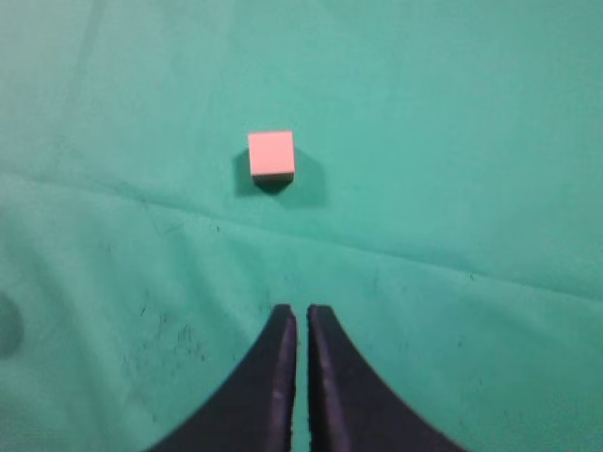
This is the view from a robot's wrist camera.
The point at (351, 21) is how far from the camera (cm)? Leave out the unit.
37.1
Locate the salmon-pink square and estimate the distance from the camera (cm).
(271, 153), 32.3 centimetres
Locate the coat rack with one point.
not in this picture
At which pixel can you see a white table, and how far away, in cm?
not in view
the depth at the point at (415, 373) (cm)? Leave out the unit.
33.1
